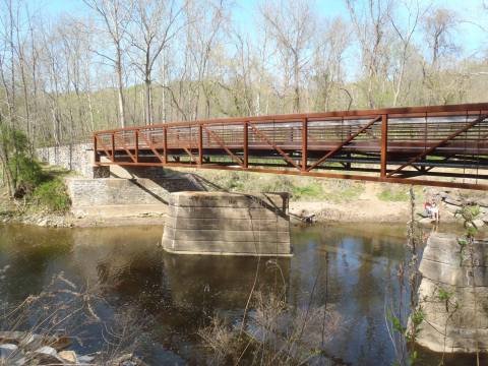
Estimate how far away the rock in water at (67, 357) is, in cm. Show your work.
Edges: (57, 356), (77, 357)
Physical size ≈ 31.0 cm
Size in the image = sqrt((77 - 57)^2 + (357 - 356)^2) = 20 px
Focal length ≈ 360 px
Depth = focal length * physical size / size in the image = 360 * 31.0 / 20 = 558.0 cm
